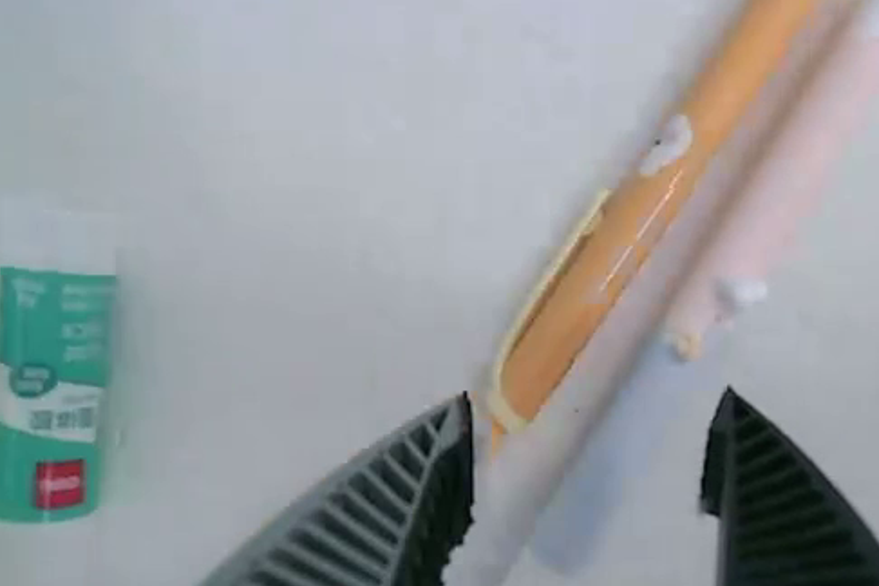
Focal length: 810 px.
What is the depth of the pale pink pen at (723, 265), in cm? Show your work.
Actual size: about 1.6 cm
Edges: (700, 249), (766, 294)
Size in pixels = sqrt((766 - 700)^2 + (294 - 249)^2) = 80 px
Distance = focal length * actual size / size in pixels = 810 * 1.6 / 80 = 16.2 cm
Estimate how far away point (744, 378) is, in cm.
16.4
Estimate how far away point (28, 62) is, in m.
0.18
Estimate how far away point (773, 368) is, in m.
0.16
